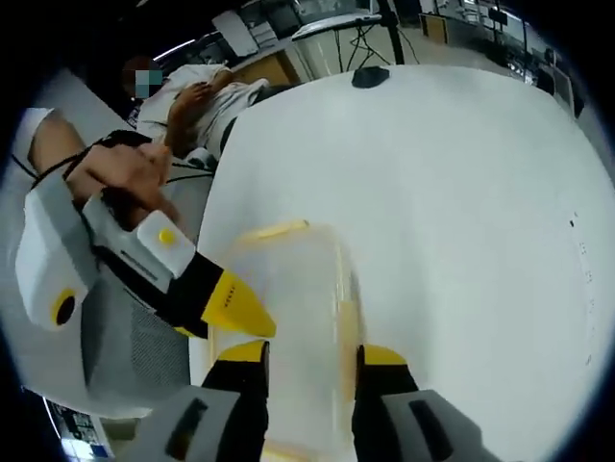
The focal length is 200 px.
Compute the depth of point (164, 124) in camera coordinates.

65.6 cm

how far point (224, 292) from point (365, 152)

24.1 cm

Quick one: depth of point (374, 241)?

19.7 cm

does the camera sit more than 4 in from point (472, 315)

yes

